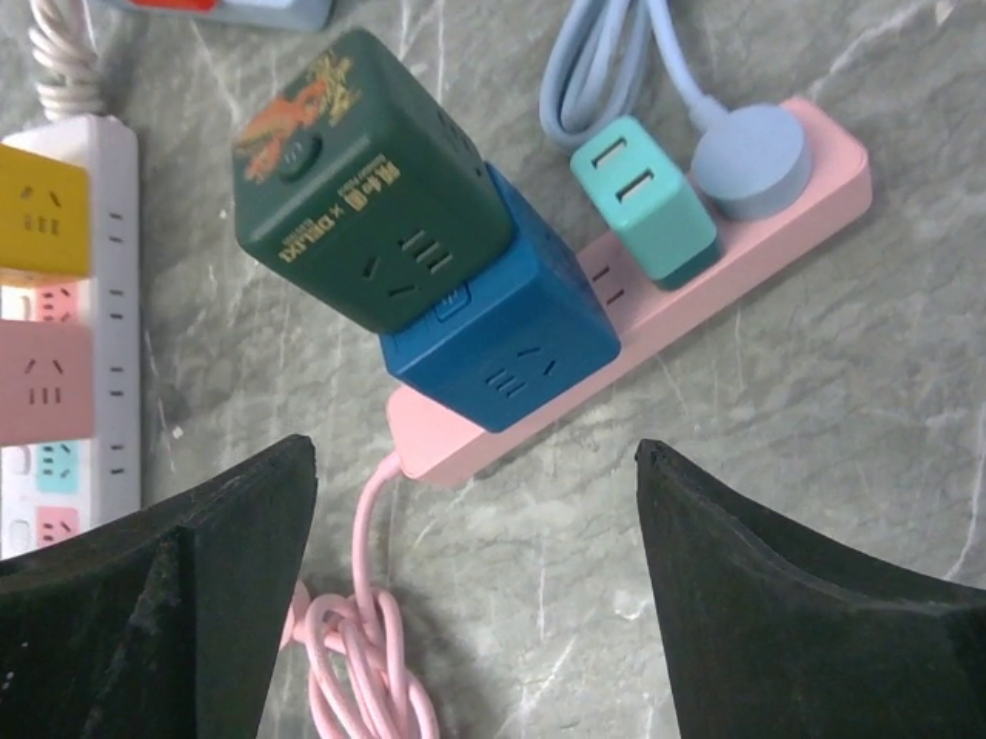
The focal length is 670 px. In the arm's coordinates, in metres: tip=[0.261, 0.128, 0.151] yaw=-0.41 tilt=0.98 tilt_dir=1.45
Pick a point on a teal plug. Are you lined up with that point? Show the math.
Teal plug: at (633, 183)
Where the gripper would land, going straight down: (621, 426)
Gap right in the picture ≈ 0.022 m
Gap up in the picture ≈ 0.076 m
Picture right, in the arm's axes = (cos(yaw), sin(yaw)) = (cos(-0.41), sin(-0.41)) = (0.917, -0.399)
Picture up, in the arm's axes = (-sin(yaw), cos(yaw)) = (0.399, 0.917)
Move = gap right · picture right + gap up · picture up = 0.022 · (0.917, -0.399) + 0.076 · (0.399, 0.917) = (0.050, 0.061) m
Target = tip + move = (0.261, 0.128) + (0.050, 0.061) = (0.311, 0.189) m
Distance to move = √(0.050² + 0.061²) = 0.079 m
Lined up (within 0.02 m)? 0.079 ≥ 0.02, so no
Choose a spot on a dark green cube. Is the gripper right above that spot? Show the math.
Dark green cube: at (365, 200)
Where the gripper would land, going straight down: (621, 426)
Gap right in the picture ≈ -0.032 m
Gap up in the picture ≈ 0.061 m
Picture right, in the arm's axes = (cos(yaw), sin(yaw)) = (cos(-0.41), sin(-0.41)) = (0.917, -0.399)
Picture up, in the arm's axes = (-sin(yaw), cos(yaw)) = (0.399, 0.917)
Move = gap right · picture right + gap up · picture up = -0.032 · (0.917, -0.399) + 0.061 · (0.399, 0.917) = (-0.005, 0.069) m
Target = tip + move = (0.261, 0.128) + (-0.005, 0.069) = (0.256, 0.197) m
Distance to move = √((-0.005)² + 0.069²) = 0.069 m
Lined up (within 0.02 m)? 0.069 ≥ 0.02, so no
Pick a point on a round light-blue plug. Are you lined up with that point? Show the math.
Round light-blue plug: at (752, 162)
Where the gripper would land, going straight down: (621, 426)
Gap right in the picture ≈ 0.055 m
Gap up in the picture ≈ 0.087 m
Picture right, in the arm's axes = (cos(yaw), sin(yaw)) = (cos(-0.41), sin(-0.41)) = (0.917, -0.399)
Picture up, in the arm's axes = (-sin(yaw), cos(yaw)) = (0.399, 0.917)
Move = gap right · picture right + gap up · picture up = 0.055 · (0.917, -0.399) + 0.087 · (0.399, 0.917) = (0.085, 0.058) m
Target = tip + move = (0.261, 0.128) + (0.085, 0.058) = (0.346, 0.186) m
Distance to move = √(0.085² + 0.058²) = 0.103 m
Lined up (within 0.02 m)? 0.103 ≥ 0.02, so no
